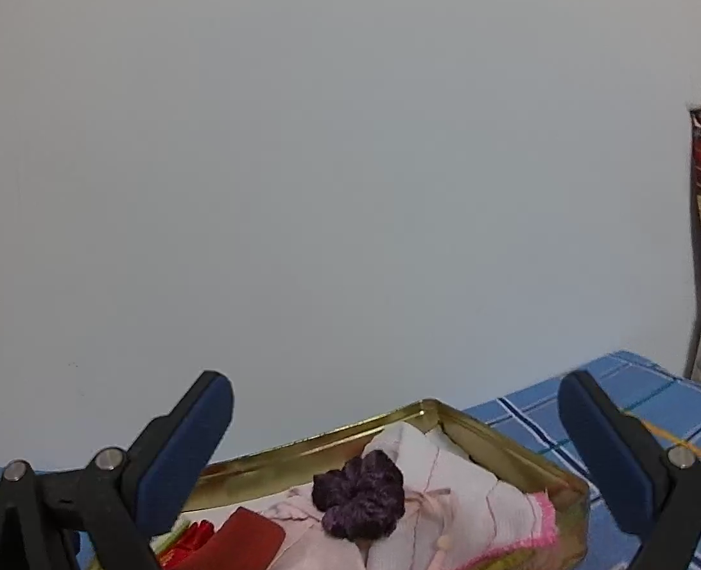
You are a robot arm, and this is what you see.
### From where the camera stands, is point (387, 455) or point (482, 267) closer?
point (387, 455)

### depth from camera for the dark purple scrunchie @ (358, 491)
20.5 centimeters

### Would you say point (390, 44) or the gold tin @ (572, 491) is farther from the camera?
point (390, 44)

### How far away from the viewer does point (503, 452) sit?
23.0 centimeters

